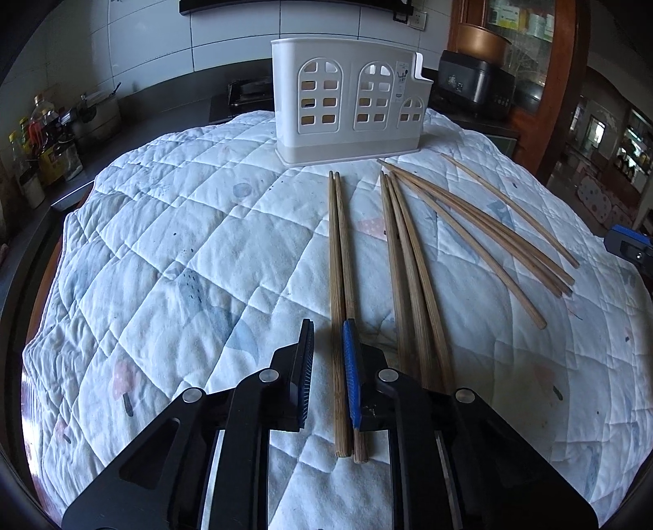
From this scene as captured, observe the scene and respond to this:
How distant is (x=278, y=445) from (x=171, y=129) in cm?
66.6

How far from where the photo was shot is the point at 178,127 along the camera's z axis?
0.47 m

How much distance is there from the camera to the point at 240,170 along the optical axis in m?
0.25

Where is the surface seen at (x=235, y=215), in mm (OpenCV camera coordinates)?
(-80, -42, 203)

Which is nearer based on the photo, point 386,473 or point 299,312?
point 386,473

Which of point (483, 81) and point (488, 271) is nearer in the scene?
point (488, 271)

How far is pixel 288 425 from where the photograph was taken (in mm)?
61

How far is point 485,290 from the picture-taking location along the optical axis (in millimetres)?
159

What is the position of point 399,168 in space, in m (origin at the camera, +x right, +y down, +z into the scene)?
(0.078, -0.107, 0.261)

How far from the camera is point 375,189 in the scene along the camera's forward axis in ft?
0.78

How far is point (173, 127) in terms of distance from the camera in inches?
18.61

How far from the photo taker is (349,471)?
8.8 centimetres

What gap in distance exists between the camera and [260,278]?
0.16m

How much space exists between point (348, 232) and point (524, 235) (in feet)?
0.64

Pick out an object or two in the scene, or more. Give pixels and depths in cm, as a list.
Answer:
- white utensil holder (350, 102): 22.3 cm
- single chopstick (519, 210): 23.4 cm
- white quilted cloth (163, 265): 16.5 cm

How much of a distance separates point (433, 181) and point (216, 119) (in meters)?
0.49

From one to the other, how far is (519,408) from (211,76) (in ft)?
3.56
